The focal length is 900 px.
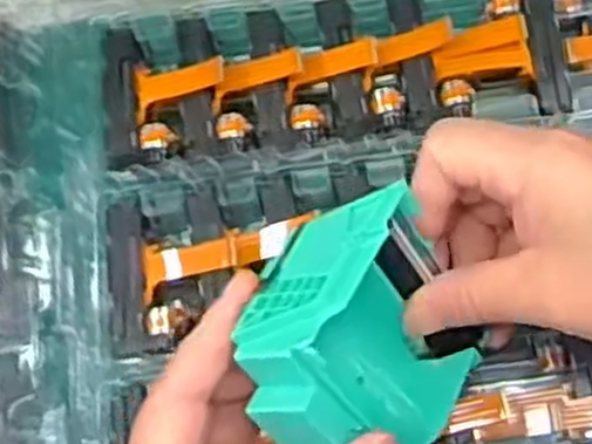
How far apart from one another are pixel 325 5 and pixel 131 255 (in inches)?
5.62

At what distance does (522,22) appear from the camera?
0.39 meters

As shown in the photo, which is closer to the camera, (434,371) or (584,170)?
(584,170)

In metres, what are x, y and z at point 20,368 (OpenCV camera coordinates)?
(-0.115, 0.063, 0.411)

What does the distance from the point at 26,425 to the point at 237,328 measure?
0.535 ft

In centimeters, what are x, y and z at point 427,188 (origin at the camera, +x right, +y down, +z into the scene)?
(4.5, -1.2, 30.0)

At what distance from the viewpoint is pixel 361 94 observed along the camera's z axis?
40.4 centimetres

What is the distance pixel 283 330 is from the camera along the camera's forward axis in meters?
0.27

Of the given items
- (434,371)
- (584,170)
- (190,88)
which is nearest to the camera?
(584,170)

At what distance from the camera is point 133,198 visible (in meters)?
0.41

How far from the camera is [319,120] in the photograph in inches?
15.91

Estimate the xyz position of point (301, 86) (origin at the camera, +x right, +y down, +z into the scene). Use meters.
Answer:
(0.005, -0.061, 0.408)

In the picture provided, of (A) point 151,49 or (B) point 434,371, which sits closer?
(B) point 434,371

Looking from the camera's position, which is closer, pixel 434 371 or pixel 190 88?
pixel 434 371

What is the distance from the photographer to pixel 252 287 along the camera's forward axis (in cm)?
29.5

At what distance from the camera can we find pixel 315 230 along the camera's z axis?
29.9 cm

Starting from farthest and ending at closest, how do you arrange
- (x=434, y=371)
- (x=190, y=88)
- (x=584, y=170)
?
(x=190, y=88)
(x=434, y=371)
(x=584, y=170)

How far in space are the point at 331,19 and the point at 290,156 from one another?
68 mm

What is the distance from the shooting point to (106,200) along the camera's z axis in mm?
412

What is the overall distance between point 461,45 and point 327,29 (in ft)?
0.20

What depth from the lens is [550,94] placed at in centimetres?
38.7

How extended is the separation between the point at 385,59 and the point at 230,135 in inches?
3.04
